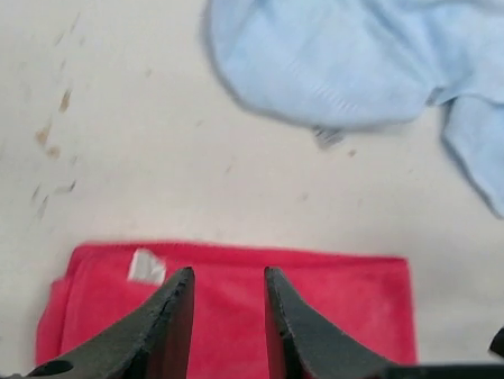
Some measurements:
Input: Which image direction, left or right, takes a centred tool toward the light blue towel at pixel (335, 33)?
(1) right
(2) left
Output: (1)
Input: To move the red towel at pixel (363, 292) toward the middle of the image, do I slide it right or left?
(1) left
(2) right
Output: (1)
